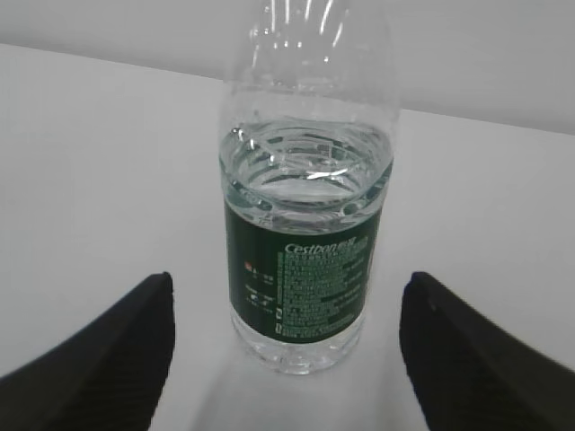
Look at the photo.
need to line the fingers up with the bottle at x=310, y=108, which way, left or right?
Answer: right
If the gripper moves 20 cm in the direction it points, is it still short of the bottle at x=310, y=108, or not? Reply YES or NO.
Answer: YES
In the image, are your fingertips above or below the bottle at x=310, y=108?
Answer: below
